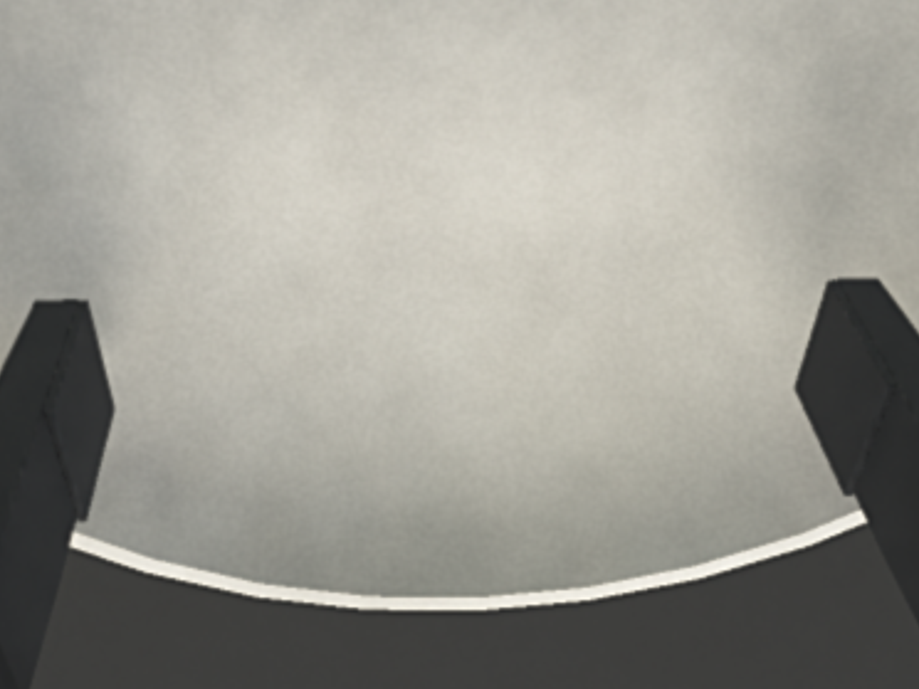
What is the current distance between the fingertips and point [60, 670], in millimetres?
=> 153 millimetres
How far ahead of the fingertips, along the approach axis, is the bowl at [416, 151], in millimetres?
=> 28 millimetres
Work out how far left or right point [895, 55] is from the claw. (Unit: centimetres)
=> right 5.8 centimetres
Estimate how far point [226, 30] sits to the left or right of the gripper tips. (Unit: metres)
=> left 0.029 metres
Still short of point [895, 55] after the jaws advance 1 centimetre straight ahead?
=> yes
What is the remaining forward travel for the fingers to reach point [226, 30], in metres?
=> 0.028 metres
